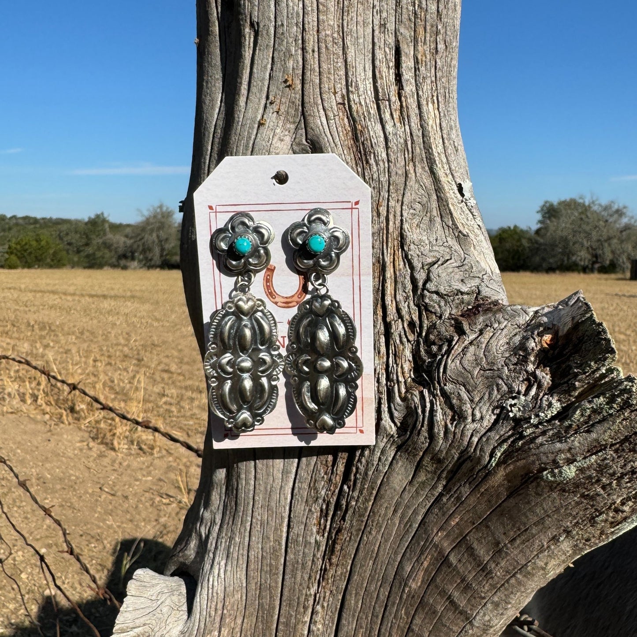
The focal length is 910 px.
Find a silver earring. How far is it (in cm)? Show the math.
Location: (322, 328)
Edges: (316, 207), (329, 433)
Size in the image = √((329 - 316)² + (433 - 207)²) = 226 px
Physical size ≈ 6.9 cm
Depth = focal length × physical size / size in the image = 910 × 6.9 / 226 = 27.8 cm
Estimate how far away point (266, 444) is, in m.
0.286
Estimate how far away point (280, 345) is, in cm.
28.4
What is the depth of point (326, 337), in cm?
27.7
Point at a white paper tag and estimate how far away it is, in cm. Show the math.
Location: (342, 284)
Edges: (276, 157), (316, 445)
Size in the image = √((316 - 276)² + (445 - 157)²) = 291 px
Physical size ≈ 8.9 cm
Depth = focal length × physical size / size in the image = 910 × 8.9 / 291 = 27.8 cm
